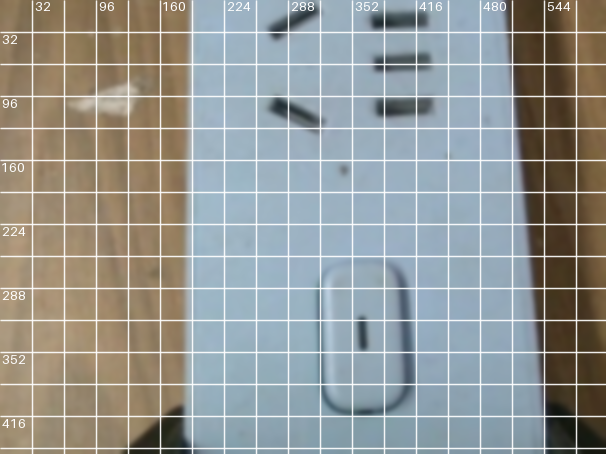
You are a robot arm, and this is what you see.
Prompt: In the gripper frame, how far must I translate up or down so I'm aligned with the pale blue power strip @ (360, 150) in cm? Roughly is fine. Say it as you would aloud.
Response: up: four centimetres

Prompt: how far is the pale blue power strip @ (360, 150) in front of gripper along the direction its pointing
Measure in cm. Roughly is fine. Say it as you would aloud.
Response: one centimetre

